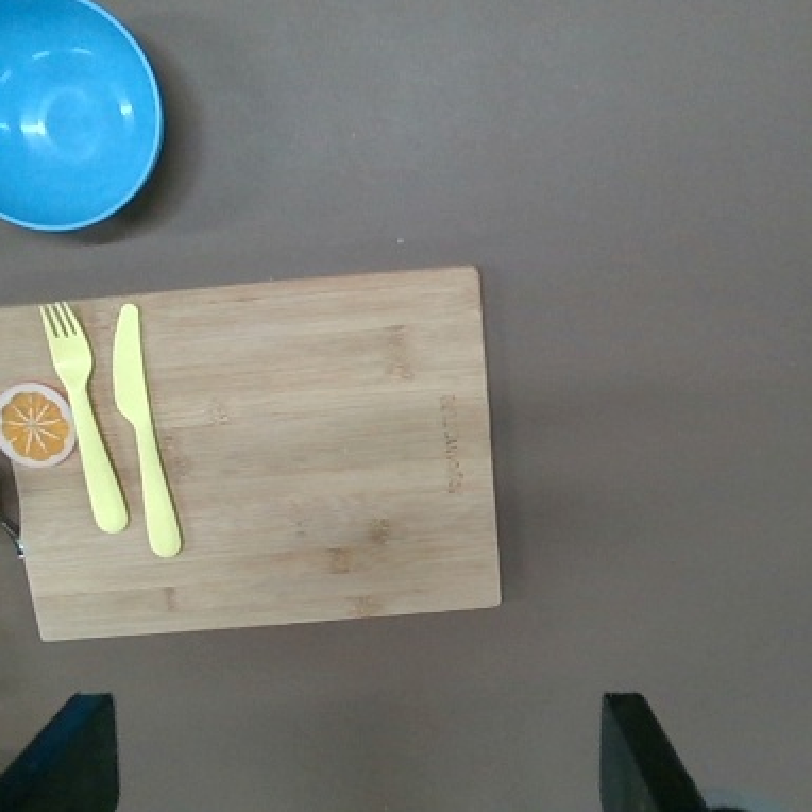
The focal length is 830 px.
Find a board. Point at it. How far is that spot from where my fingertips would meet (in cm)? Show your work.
Where the fingertips would meet: pixel (361, 711), depth ≈ 16.4 cm
Board: pixel (298, 445), depth ≈ 55.7 cm
Forward = object depth - fingertip depth = 55.7 - 16.4 = 39.3 cm
Right of the fingertips ≈ -6.7 cm
Down from the fingertips ≈ -3.2 cm
Distance = √(forward² + right² + down²) = √(39.3² + (-6.7)² + (-3.2)²) = 40.0 cm
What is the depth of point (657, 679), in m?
0.609
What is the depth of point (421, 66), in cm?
52.1
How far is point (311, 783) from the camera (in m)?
0.625
